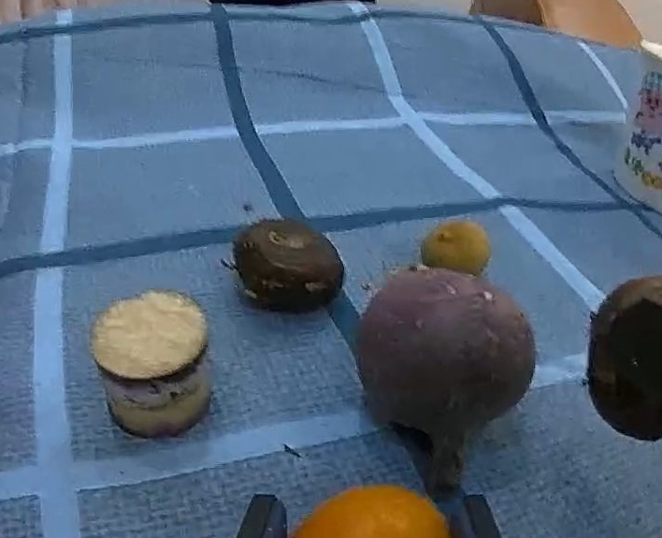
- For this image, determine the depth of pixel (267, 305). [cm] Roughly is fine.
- Looks like 20 cm.
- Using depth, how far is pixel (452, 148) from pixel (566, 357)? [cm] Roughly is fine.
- Around 17 cm.
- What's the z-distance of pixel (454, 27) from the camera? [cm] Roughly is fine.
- 40 cm from the camera.
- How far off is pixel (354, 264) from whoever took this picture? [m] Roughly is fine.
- The camera is 0.23 m from pixel (354, 264).
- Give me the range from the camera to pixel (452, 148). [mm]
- Somewhere near 330 mm.
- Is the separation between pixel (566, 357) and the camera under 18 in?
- Yes.
